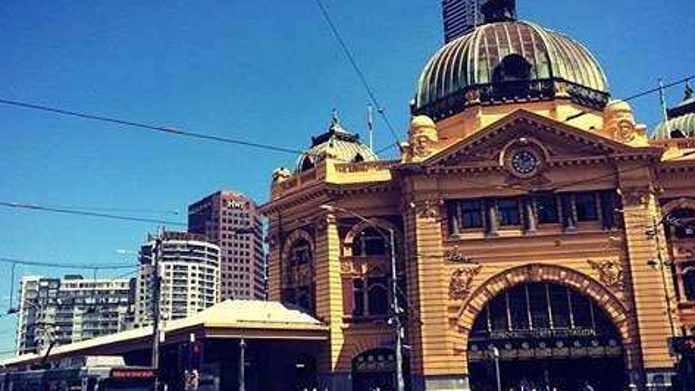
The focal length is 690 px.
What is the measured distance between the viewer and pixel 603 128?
43922 millimetres

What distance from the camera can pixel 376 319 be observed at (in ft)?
148

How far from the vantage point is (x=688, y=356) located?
18645 millimetres

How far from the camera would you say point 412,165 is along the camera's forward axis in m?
43.3

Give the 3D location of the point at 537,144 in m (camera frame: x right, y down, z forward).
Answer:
(11.74, -3.14, 42.72)

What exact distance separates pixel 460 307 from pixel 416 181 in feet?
27.5

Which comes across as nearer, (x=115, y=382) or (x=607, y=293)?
(x=115, y=382)

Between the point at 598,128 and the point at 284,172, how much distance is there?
76.3ft

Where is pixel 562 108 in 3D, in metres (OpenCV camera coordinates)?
(14.36, -5.85, 46.22)

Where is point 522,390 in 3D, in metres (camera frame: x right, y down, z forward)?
(9.51, 10.59, 37.27)

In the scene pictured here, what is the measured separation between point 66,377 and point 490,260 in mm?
25335

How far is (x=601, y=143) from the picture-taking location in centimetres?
4196

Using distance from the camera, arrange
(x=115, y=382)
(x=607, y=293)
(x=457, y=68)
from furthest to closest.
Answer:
(x=457, y=68), (x=607, y=293), (x=115, y=382)

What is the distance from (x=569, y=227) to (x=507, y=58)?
13410 mm

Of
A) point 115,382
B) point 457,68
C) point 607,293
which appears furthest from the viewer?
point 457,68

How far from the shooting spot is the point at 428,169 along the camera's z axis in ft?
142

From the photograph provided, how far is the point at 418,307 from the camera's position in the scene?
4162cm

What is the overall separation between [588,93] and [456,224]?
15.3 meters

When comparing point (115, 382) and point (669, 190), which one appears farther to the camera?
point (669, 190)

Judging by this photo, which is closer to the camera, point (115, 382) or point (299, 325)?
point (115, 382)

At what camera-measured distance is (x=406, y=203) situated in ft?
145

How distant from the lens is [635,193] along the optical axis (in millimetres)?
41728

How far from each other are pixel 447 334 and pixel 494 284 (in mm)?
4194
